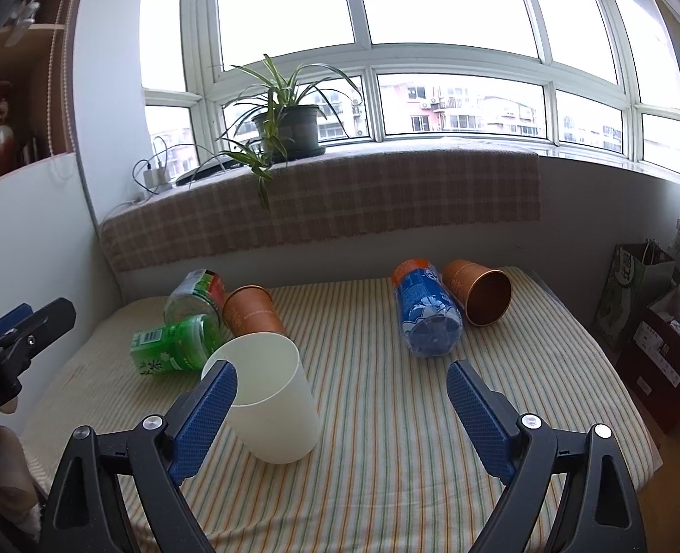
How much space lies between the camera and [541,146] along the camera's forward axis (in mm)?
957

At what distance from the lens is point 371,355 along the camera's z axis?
1.002 ft

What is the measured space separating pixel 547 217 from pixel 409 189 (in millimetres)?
283

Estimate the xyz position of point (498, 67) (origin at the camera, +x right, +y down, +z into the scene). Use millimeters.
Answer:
(676, -906, 833)

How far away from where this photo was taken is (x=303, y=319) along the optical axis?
385mm

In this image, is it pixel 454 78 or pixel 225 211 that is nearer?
pixel 225 211

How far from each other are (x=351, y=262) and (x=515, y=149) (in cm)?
36.3

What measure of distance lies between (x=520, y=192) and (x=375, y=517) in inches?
19.69

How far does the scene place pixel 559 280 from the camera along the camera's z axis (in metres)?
0.486

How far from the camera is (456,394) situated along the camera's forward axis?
95mm

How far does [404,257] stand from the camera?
0.485m

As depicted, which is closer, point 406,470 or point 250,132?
point 406,470

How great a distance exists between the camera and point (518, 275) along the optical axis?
0.396 m

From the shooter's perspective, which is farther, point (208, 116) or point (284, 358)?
point (208, 116)

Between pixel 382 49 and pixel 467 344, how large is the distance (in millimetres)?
1134

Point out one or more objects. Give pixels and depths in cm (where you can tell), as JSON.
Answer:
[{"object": "blue bottle", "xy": [424, 312], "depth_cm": 26.5}, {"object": "copper cup", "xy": [479, 291]}]

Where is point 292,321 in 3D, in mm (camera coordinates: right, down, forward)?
(-65, 61, 384)

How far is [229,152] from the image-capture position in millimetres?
387
